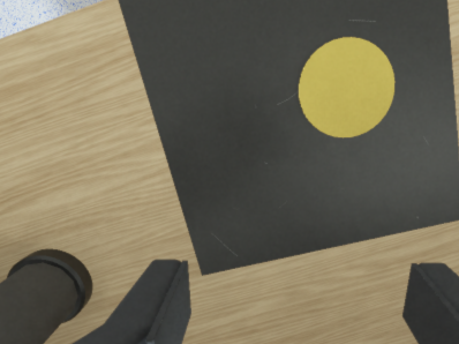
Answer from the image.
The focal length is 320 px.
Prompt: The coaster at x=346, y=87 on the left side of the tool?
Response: no

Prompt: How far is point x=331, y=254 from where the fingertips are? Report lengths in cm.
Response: ~31.3 cm

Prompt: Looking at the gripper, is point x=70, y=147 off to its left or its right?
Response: left

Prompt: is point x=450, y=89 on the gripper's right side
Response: yes

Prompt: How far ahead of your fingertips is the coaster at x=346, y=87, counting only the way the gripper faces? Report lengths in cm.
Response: ~27.7 cm

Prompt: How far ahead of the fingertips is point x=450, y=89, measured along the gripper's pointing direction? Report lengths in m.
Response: ~0.283 m

